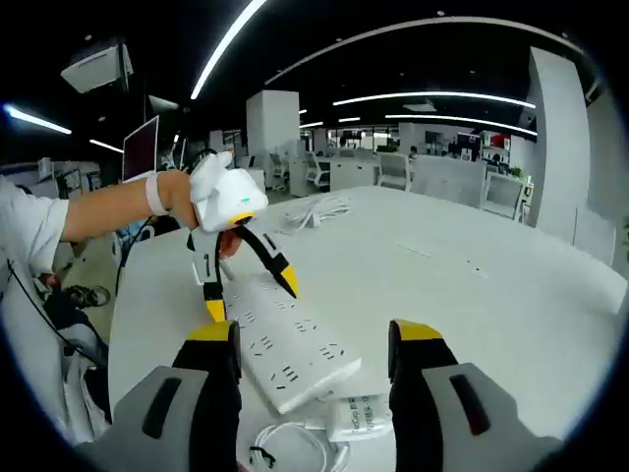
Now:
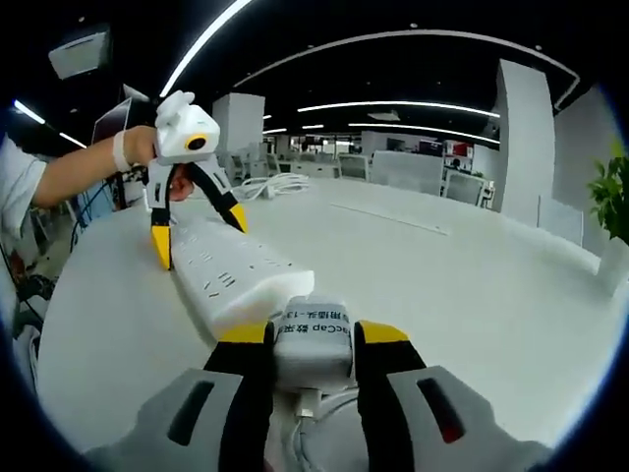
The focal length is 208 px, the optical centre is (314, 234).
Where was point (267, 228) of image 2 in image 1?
[316, 278]
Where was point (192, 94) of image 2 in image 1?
[222, 161]
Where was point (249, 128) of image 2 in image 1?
[285, 124]
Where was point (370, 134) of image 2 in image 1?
[407, 126]
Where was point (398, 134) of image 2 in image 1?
[435, 125]
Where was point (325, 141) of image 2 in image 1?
[363, 133]
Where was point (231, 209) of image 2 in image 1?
[282, 273]
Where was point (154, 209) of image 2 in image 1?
[206, 283]
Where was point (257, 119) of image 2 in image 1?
[293, 115]
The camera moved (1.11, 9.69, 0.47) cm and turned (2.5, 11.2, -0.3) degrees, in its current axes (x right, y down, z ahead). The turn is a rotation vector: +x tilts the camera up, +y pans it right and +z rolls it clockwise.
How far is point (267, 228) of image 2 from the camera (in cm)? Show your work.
Match in image 1: (316, 278)
Lens distortion: small
Corrected for the turn = (316, 278) rotated by (-2.5, -11.2, 0.3) degrees = (274, 288)
Disparity in y = 288 − 228 = 60 px
Pixels from centre = 288 − 234 = 54 px
Depth = (focal length × move down − pixels from centre × move ahead) / disparity = (208 × 9.69 − 54 × 0.47) / 60 = (2015.52 − 25.38) / 60 = 1990.14 / 60 = 33.2 cm
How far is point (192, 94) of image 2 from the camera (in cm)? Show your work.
Match in image 1: (222, 161)
Lens distortion: too large to triangulate
Estimated depth ≈ 17.6 cm
